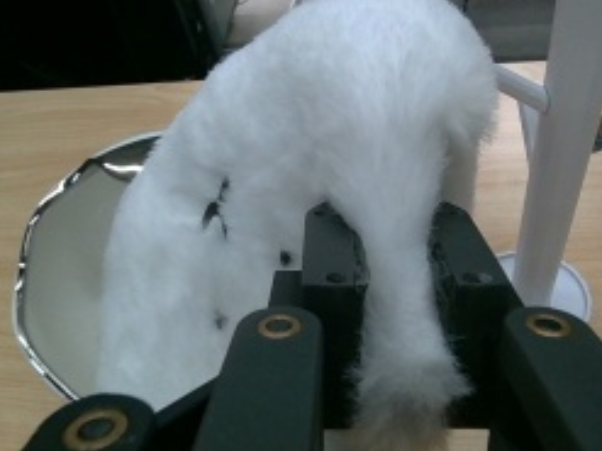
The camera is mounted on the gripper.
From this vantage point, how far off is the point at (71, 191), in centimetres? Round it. Looks like 23 centimetres.
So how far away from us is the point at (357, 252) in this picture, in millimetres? Roughly 89 millimetres.
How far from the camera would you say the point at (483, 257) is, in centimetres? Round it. 8 centimetres.
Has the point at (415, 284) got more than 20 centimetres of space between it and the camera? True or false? false
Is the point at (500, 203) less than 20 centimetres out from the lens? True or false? false
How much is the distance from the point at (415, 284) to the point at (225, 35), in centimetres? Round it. 172 centimetres
